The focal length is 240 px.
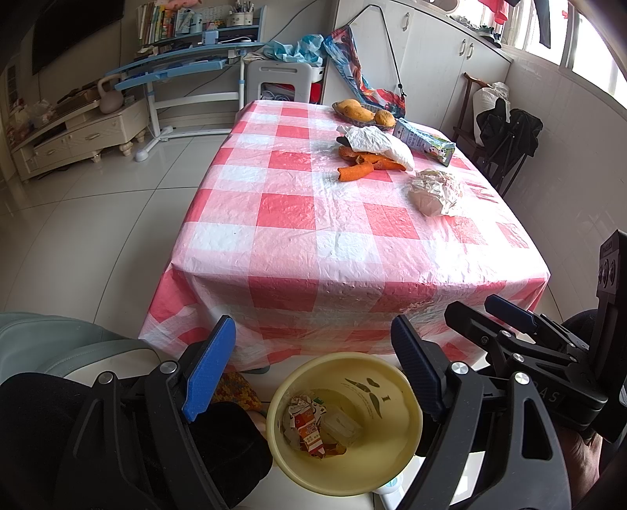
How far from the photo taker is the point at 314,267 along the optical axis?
0.19 meters

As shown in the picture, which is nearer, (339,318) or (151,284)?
(339,318)

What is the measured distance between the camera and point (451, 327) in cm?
13.4

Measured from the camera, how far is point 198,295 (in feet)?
0.65

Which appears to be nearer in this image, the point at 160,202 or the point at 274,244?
the point at 274,244

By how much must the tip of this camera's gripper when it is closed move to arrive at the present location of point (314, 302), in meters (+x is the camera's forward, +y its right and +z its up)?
(0.079, 0.003, -0.006)

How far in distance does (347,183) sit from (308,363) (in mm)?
239

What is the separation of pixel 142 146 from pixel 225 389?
1.50 metres

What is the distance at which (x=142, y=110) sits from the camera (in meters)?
1.02

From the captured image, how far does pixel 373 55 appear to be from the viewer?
913 mm

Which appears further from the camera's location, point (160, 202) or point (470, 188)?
point (160, 202)

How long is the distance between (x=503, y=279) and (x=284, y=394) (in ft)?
1.02

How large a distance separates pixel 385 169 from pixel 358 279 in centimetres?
20.8

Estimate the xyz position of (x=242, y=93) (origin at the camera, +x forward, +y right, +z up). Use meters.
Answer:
(1.069, -0.380, 0.881)

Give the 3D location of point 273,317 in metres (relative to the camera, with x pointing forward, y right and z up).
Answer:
(0.238, -0.039, -0.063)

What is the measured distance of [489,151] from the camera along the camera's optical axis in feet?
3.03

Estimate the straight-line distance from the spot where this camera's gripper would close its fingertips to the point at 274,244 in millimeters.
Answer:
92

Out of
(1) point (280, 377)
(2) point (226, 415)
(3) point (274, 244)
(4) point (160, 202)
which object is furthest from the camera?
(4) point (160, 202)

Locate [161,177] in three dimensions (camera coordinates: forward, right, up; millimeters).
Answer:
(953, -720, 372)

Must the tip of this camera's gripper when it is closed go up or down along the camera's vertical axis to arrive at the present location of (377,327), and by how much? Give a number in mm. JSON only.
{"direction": "down", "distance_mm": 50}

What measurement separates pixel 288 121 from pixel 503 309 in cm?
44.1

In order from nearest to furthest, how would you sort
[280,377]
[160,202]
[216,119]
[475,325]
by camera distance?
[475,325] → [280,377] → [160,202] → [216,119]

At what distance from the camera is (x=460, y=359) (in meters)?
0.38

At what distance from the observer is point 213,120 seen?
132.3cm

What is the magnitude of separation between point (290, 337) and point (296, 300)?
11.7 centimetres

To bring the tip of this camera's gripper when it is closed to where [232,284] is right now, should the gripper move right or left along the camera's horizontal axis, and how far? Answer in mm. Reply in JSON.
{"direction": "left", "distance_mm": 64}

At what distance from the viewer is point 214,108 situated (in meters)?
1.27
